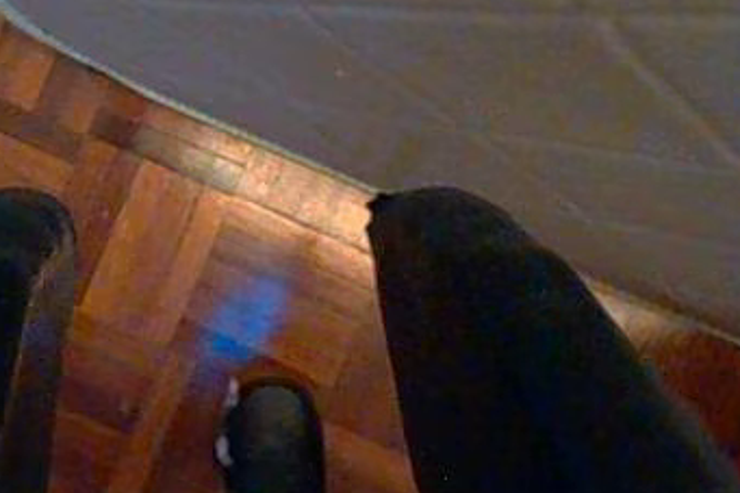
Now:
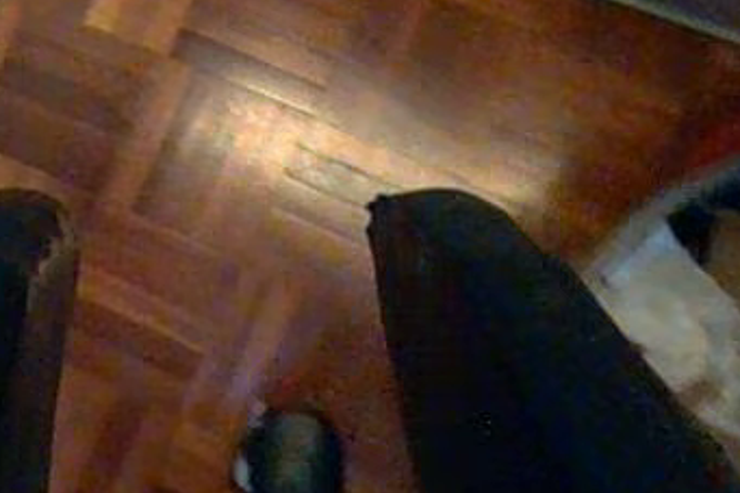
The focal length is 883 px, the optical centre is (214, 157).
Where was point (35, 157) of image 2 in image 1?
hidden
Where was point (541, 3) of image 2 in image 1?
hidden
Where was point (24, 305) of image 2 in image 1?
on the gripper
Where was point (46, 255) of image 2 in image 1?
on the gripper
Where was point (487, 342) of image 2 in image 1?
on the gripper
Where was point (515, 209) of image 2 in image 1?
hidden
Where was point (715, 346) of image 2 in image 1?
out of view
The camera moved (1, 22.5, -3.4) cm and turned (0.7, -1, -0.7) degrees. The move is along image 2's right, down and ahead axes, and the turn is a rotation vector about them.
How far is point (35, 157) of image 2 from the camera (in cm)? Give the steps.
Match in image 1: hidden, so can't triangulate
Depth by eye ≈ 70.2 cm
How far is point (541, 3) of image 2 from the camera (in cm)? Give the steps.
Match in image 1: hidden, so can't triangulate
Depth by eye ≈ 65.3 cm
